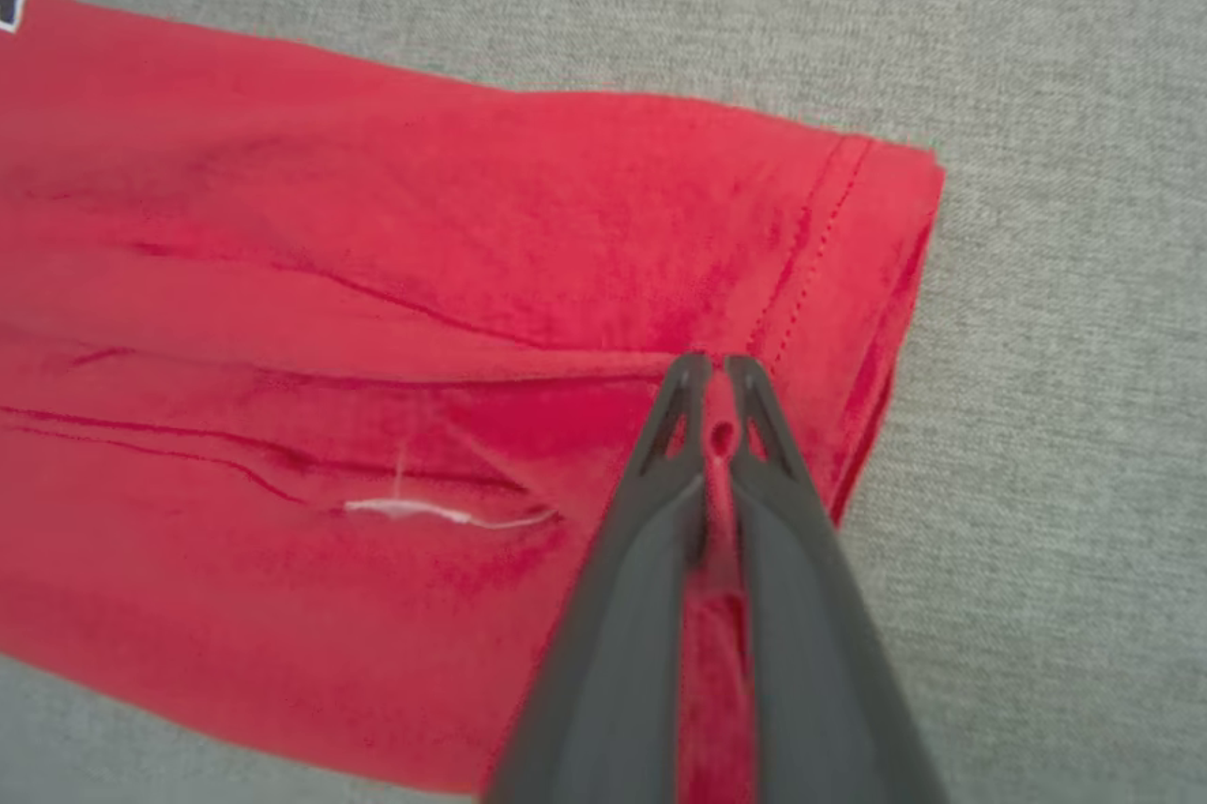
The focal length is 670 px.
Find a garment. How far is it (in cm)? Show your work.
Position in the image: (269, 297)
Edges: (269, 749), (380, 66)
Span in pixels = √((380 - 269)² + (749 - 66)²) = 692 px
Real span ≈ 13.6 cm
Distance from the camera = focal length · real span / span in pixels = 670 · 13.6 / 692 = 13.2 cm
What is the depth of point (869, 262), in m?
0.116
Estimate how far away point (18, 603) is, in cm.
13.1
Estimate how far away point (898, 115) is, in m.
0.131
